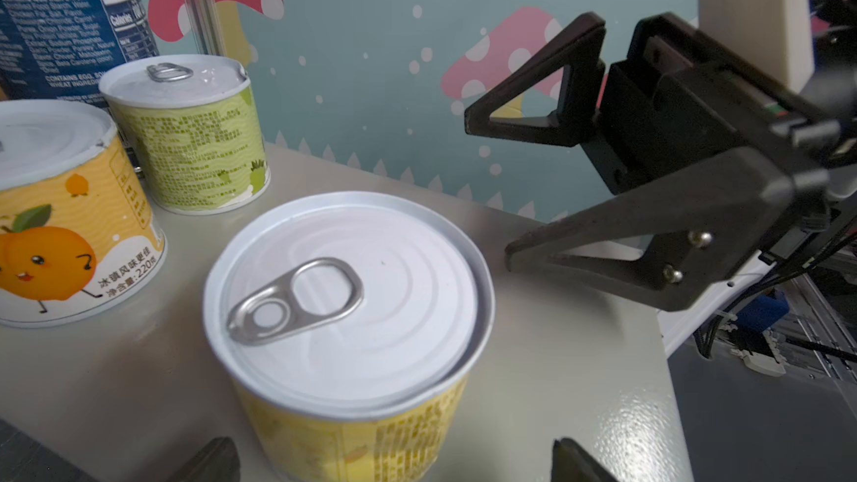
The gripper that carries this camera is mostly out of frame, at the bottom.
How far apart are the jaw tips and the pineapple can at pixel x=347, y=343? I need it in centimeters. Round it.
4 centimeters
